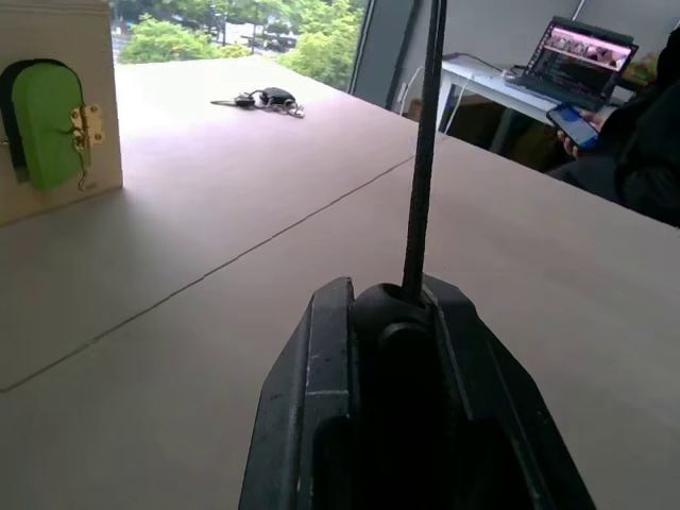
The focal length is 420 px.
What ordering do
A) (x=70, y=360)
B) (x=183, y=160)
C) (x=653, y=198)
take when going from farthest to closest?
(x=653, y=198) > (x=183, y=160) > (x=70, y=360)

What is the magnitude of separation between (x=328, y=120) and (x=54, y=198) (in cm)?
35.2

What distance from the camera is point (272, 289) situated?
0.902 ft

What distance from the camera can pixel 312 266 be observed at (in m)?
0.30

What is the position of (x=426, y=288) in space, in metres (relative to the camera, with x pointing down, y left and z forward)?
(0.006, -0.017, 0.085)

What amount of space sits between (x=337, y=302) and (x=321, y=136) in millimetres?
454

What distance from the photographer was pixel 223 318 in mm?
246

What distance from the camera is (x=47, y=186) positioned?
27.9cm

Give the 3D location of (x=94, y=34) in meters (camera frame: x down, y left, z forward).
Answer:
(-0.144, 0.159, 0.269)

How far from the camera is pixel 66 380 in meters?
0.19

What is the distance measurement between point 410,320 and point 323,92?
0.63 meters

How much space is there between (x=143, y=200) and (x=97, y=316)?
0.12m

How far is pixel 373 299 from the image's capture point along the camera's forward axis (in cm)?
8.2

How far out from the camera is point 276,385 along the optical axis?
0.07 metres

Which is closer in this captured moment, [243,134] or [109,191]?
[109,191]

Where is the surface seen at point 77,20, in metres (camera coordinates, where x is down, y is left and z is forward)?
(-0.147, 0.163, 0.257)

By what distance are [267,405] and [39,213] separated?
0.30 metres

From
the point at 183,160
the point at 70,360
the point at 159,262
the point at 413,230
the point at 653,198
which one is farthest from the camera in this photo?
the point at 653,198

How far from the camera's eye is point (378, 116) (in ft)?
2.04

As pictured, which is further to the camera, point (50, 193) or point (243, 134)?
point (243, 134)

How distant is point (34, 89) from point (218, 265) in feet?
0.49

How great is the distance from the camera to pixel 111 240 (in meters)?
0.28
